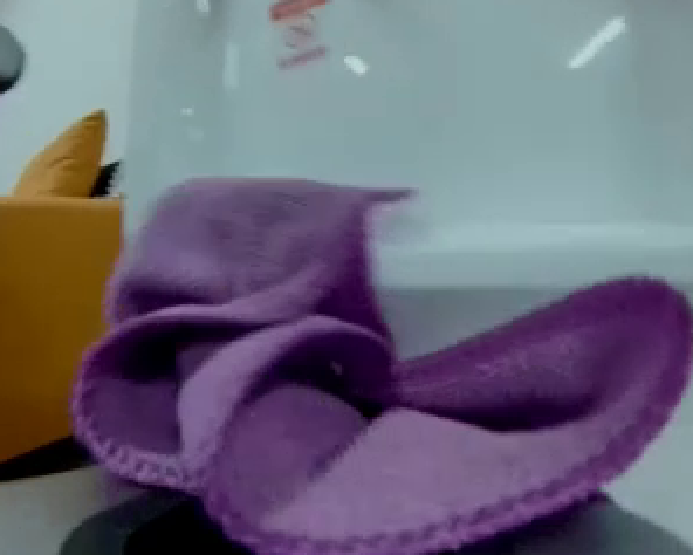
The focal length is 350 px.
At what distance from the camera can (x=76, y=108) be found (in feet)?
2.854

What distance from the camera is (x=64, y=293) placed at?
44.0cm

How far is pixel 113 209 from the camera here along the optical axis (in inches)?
20.34

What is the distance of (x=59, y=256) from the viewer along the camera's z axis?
436 mm

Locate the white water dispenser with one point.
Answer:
(495, 19)

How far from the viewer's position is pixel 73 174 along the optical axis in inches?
21.29

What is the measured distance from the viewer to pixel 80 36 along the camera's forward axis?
2.796ft

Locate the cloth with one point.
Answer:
(364, 394)
